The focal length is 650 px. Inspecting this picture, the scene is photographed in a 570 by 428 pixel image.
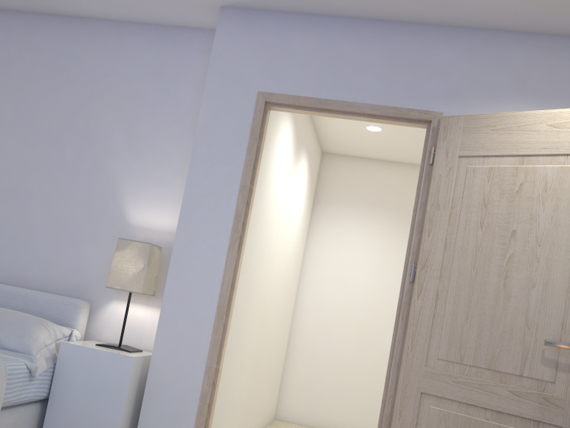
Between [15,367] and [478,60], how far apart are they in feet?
8.67

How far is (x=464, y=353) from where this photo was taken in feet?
9.48

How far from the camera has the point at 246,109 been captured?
3.44 metres

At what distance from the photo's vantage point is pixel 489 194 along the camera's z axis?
2994 mm

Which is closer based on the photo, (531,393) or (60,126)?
(531,393)

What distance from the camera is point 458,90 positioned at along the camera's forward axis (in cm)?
330

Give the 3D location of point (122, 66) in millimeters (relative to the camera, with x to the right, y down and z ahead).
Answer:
(-972, -879, 3915)

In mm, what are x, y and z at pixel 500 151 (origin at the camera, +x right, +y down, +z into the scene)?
(962, -276, 3008)

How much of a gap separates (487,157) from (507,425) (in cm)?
118

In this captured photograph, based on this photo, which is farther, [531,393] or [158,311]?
[158,311]

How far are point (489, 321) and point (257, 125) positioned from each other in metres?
1.49

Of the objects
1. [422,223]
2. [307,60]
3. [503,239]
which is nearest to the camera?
[503,239]

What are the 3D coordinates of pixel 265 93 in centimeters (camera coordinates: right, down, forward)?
(-10, -62, 344)

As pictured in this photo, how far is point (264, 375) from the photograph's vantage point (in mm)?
4910

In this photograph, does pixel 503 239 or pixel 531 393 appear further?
pixel 503 239

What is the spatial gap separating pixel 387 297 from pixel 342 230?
2.40ft

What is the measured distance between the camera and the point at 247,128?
11.2ft

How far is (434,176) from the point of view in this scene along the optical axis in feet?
10.4

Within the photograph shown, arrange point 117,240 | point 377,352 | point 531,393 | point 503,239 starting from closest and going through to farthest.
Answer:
point 531,393
point 503,239
point 117,240
point 377,352

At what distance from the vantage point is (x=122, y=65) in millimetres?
3920

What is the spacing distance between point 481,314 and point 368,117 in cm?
113

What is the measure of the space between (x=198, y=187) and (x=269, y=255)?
1074mm

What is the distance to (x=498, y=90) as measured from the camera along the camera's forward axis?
3270mm
